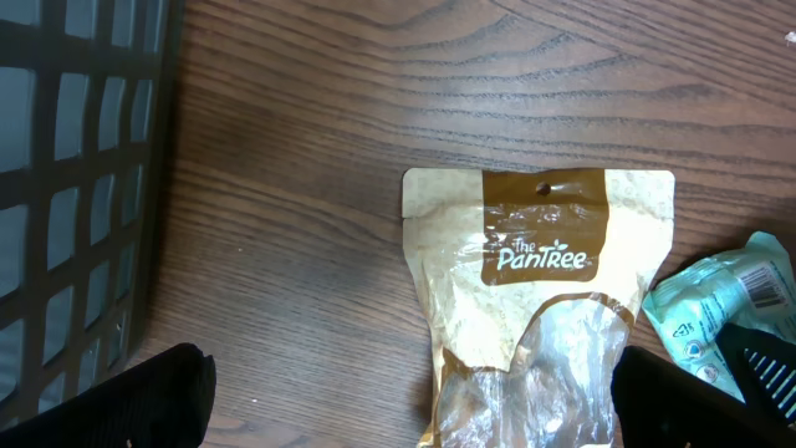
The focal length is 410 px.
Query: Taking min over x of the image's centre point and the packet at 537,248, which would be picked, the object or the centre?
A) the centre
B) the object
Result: A
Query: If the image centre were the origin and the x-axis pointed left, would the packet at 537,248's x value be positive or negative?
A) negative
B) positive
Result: A
